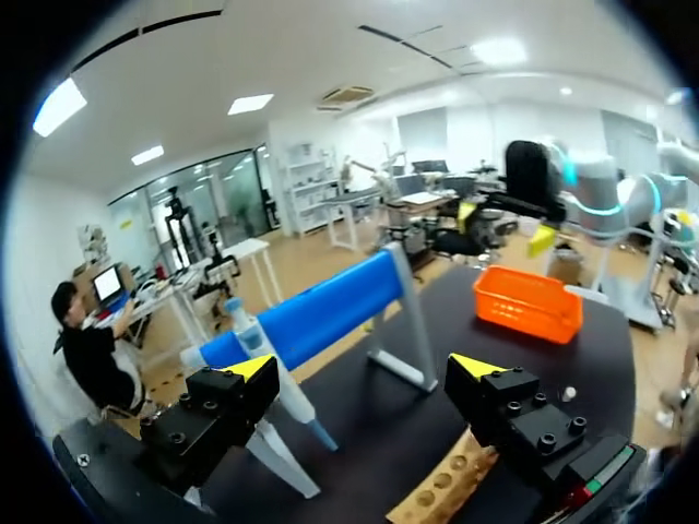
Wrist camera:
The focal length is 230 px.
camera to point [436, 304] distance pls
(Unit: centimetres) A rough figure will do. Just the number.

62

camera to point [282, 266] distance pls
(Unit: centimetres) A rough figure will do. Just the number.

323

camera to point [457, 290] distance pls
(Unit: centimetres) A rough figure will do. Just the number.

66

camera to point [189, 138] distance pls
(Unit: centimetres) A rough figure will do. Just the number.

283

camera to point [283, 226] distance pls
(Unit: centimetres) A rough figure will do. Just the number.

481

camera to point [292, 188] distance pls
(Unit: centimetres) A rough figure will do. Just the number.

411

